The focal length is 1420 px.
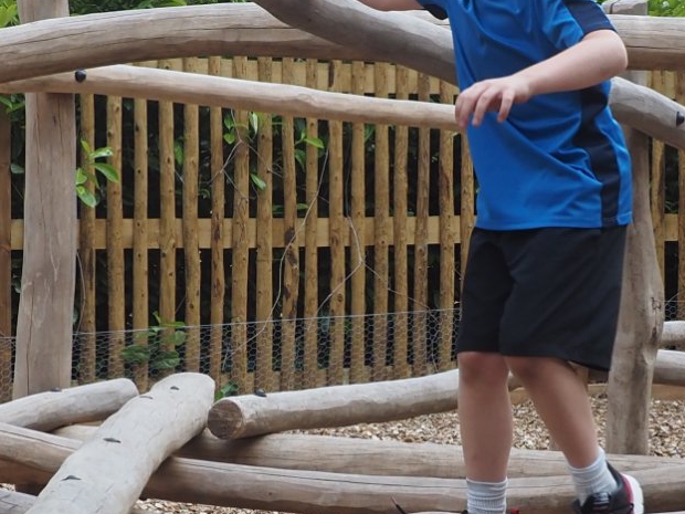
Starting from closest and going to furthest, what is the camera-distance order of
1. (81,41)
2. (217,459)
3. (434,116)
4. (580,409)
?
(580,409), (81,41), (217,459), (434,116)

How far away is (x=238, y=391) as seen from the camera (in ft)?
21.6

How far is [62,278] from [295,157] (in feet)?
10.1

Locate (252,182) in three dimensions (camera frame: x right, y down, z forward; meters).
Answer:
(-0.45, -0.37, 7.01)

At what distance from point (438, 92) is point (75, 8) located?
200 centimetres

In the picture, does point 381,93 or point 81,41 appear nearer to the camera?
point 81,41

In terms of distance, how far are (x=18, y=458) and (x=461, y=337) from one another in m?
1.52

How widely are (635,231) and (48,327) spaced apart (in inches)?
67.2

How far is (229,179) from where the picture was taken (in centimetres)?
686

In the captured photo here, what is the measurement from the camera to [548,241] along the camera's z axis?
233cm

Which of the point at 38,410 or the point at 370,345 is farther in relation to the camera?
the point at 370,345

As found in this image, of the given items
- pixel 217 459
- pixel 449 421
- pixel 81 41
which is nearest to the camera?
pixel 81 41

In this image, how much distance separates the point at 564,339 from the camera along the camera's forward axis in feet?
7.52

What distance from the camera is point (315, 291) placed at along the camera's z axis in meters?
7.05

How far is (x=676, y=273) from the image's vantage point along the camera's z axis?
27.8 ft

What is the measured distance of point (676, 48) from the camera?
3.35 m

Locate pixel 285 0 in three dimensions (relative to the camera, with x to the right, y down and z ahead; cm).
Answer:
(-11, -48, 267)

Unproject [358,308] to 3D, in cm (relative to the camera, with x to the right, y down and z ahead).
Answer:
(8, 26, 718)

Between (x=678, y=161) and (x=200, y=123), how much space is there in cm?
294

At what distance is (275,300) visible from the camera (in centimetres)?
703

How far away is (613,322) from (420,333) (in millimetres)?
4631

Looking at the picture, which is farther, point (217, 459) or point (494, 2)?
point (217, 459)

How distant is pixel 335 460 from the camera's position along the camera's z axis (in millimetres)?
3689
